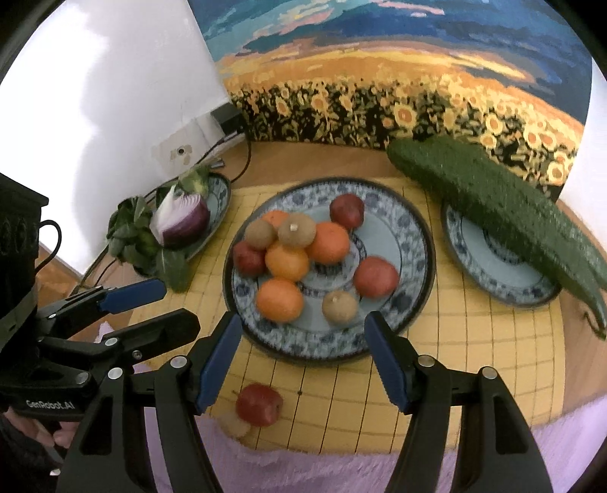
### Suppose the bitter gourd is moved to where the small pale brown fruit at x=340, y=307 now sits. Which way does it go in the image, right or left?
Left

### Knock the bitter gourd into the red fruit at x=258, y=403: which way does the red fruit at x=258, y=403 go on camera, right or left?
Left

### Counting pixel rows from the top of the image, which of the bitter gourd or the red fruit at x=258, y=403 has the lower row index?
The bitter gourd

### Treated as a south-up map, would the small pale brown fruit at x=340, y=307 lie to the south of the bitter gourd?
No

